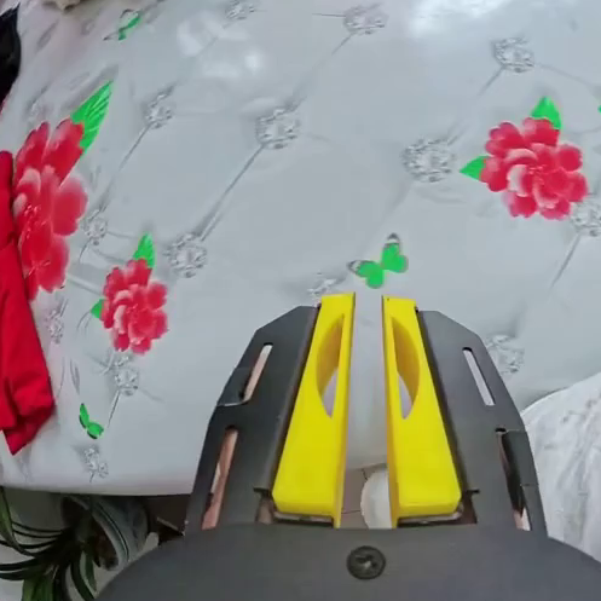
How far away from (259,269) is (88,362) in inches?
8.18

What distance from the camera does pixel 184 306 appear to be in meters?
0.271

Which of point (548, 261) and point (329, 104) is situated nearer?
point (548, 261)

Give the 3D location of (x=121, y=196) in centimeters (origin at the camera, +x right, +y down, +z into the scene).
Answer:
(-16.8, -9.3, 28.9)

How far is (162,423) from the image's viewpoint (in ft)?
0.924

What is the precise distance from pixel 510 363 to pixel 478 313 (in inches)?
1.69

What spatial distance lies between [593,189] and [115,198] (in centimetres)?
40.1

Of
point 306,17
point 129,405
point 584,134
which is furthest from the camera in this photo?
point 129,405

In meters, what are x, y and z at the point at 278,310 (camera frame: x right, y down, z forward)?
(-0.016, 0.007, 0.248)

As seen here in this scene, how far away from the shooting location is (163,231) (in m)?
0.276

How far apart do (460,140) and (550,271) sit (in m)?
0.114

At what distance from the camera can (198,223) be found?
26.6 centimetres

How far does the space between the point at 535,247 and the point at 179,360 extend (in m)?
0.285

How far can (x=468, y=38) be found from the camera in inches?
7.84

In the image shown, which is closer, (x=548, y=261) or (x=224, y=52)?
(x=548, y=261)

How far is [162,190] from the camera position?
0.904 feet

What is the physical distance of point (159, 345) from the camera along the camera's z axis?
28.0cm

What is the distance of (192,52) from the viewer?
10.49 inches

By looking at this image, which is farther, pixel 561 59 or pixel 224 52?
pixel 224 52

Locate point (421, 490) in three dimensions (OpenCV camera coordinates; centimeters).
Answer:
(2.3, 3.9, 6.0)

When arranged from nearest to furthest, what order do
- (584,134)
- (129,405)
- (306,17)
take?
(584,134)
(306,17)
(129,405)

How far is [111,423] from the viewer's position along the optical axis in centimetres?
30.1

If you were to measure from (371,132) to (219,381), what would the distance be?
22.0cm
